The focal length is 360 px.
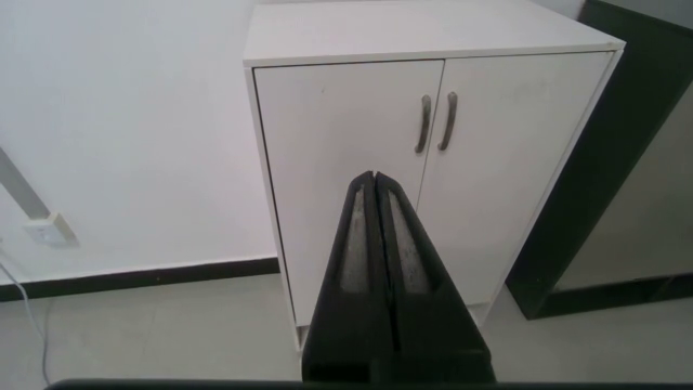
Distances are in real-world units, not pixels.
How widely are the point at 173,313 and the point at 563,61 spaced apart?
44.33 inches

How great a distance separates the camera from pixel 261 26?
0.529 metres

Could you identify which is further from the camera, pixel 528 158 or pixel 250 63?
pixel 528 158

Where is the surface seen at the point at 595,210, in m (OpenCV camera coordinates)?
(0.544, 0.028, 0.765)

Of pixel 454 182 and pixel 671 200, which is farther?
pixel 671 200

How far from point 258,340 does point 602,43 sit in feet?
3.299

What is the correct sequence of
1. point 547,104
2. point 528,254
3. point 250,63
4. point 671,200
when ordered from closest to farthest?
point 250,63 → point 547,104 → point 671,200 → point 528,254

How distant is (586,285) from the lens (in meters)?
0.973

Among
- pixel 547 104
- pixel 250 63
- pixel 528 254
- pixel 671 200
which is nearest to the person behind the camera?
pixel 250 63

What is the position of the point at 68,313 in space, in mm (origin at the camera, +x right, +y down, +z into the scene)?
(-821, 344, 1042)

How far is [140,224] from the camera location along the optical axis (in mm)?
953

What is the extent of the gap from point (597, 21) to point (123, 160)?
1076 millimetres

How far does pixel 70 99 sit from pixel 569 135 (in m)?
0.954

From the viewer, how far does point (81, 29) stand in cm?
64.3

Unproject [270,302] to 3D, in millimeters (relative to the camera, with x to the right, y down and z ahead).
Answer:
(-230, 320, 1081)

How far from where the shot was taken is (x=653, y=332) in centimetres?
105.4

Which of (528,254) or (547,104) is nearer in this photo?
(547,104)

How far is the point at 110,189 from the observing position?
86.6 centimetres

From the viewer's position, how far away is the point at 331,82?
18.25 inches

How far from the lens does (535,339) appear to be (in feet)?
3.357

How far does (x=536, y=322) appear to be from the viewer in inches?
41.76

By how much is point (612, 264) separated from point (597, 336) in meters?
0.265

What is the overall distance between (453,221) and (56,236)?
0.987m
